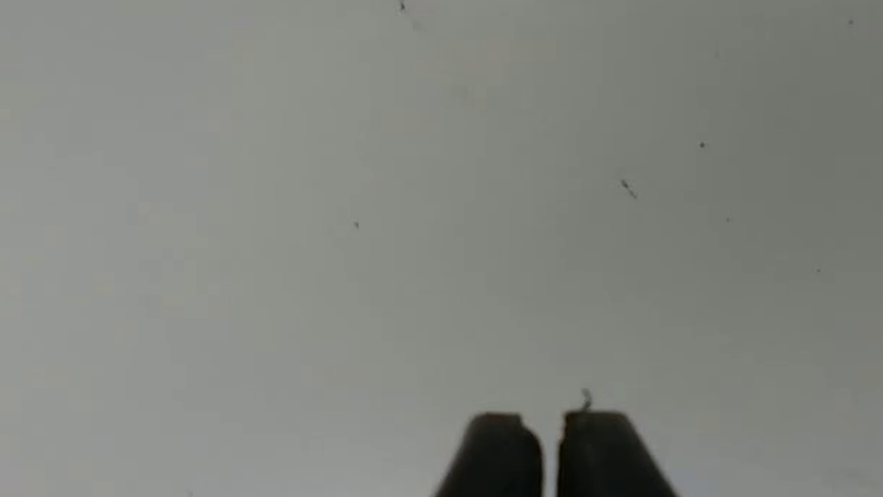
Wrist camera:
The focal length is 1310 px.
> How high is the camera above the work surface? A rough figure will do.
~28 cm
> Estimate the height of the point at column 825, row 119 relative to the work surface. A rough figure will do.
~0 cm
